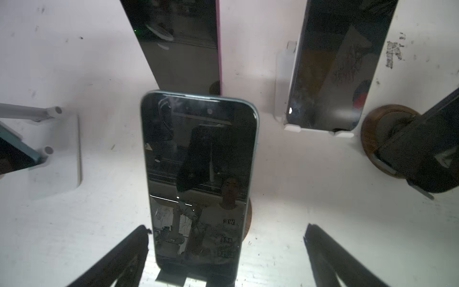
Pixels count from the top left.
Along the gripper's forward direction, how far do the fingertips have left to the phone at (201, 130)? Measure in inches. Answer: Roughly 1.0in.
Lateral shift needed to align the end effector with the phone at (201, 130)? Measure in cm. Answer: 1.5cm left.
